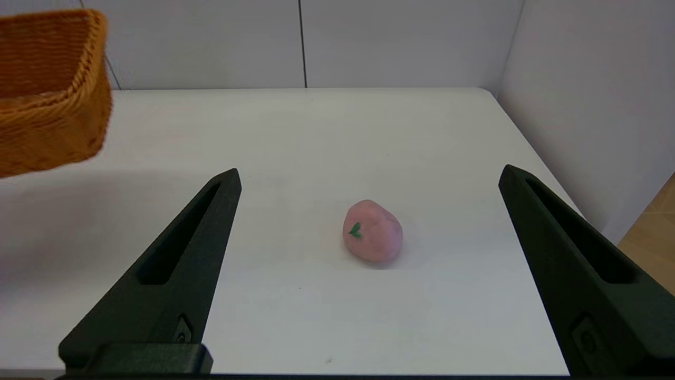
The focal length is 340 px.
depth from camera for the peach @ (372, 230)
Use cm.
Its depth is about 33.2 cm.
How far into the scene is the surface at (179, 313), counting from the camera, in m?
The depth is 0.075 m.
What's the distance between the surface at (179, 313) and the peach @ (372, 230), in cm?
26.6 cm or so.
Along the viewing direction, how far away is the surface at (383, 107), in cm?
It's about 63.6 cm away.
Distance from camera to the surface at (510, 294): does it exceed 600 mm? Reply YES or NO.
NO.
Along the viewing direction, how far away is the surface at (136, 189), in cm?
I'd say 46.5 cm.
